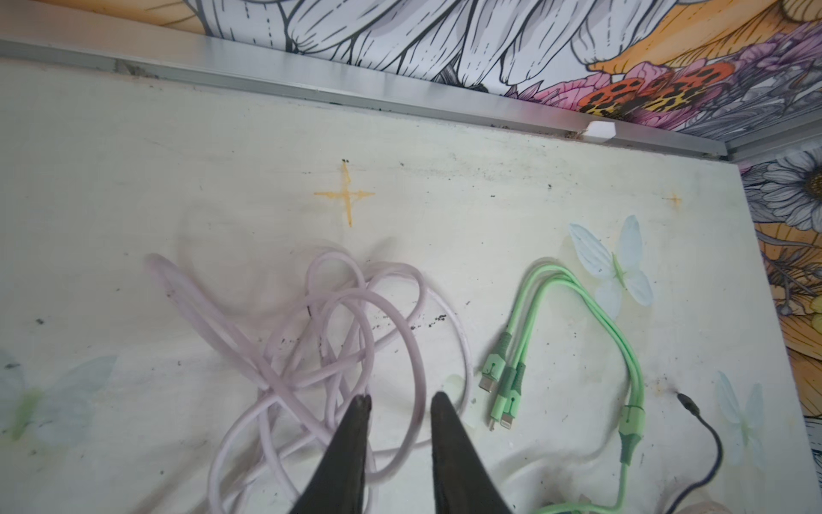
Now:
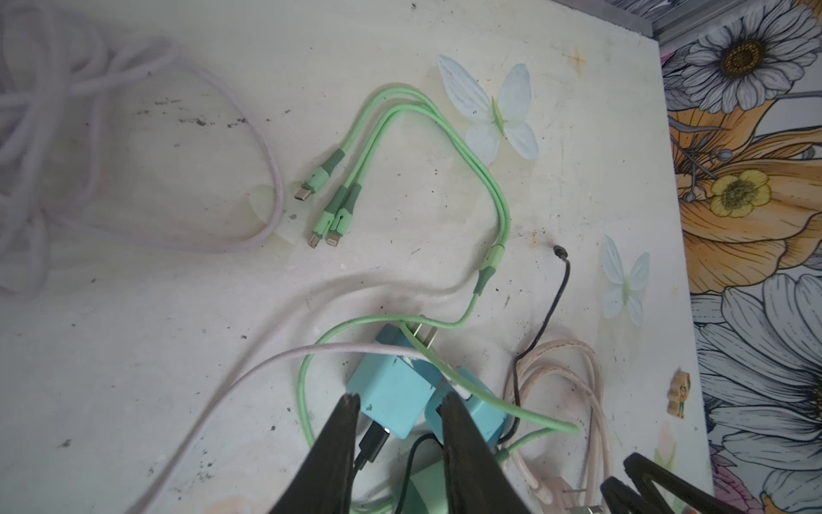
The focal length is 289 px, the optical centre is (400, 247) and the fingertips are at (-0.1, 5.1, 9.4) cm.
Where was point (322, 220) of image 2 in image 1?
[497, 404]
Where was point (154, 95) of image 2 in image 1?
[383, 310]
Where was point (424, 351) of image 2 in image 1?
out of view
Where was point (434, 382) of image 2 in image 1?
out of view
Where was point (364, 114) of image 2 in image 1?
[521, 293]
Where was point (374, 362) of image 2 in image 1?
out of view
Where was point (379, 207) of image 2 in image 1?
[535, 379]
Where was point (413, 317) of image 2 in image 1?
[582, 503]
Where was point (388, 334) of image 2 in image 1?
out of view
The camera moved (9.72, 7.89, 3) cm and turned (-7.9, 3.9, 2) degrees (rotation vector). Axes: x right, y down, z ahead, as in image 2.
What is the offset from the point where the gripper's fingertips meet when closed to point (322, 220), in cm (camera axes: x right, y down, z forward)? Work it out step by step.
Match in image 1: (497, 404)
Lens distortion: small
Corrected for the turn = (497, 404) rotated by (7.9, -3.9, -2) degrees = (475, 350)
Disparity in x = 475 − 322 = 153 px
Pixels from centre = 475 − 400 = 75 px
Depth = (focal length × move right − pixels from centre × move ahead) ÷ disparity = (289 × 9.72 − 75 × 3) ÷ 153 = (2809.08 − 225) ÷ 153 = 2584.08 ÷ 153 = 16.9 cm
Right of the camera = (x − centre x) × depth ÷ focal length = (322 − 400) × 16.9 ÷ 289 = -4.6 cm
Down from the camera = (y − centre y) × depth ÷ focal length = (220 − 247) × 16.9 ÷ 289 = -1.6 cm
Offset = (right, down, depth) − fingertips = (-4.6, -1.6, 16.9) − (-0.1, 5.1, 9.4) = (-4.5, -6.7, 7.5) cm
Between the fingers? no
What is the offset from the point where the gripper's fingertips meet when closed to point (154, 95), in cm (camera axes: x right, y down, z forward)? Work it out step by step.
Match in image 1: (383, 310)
Lens distortion: small
Corrected for the turn = (383, 310) rotated by (7.9, -3.9, -2) degrees = (365, 270)
Disparity in x = 365 − 154 = 211 px
Pixels from centre = 365 − 400 = -35 px
Depth = (focal length × move right − pixels from centre × move ahead) ÷ disparity = (289 × 9.72 − (-35) × 3) ÷ 211 = (2809.08 − (-105)) ÷ 211 = 2914.08 ÷ 211 = 13.8 cm
Right of the camera ≈ -11.8 cm
Down from the camera ≈ -6.8 cm
Offset = (right, down, depth) − fingertips = (-11.8, -6.8, 13.8) − (-0.1, 5.1, 9.4) = (-11.7, -11.9, 4.4) cm
Between the fingers? no
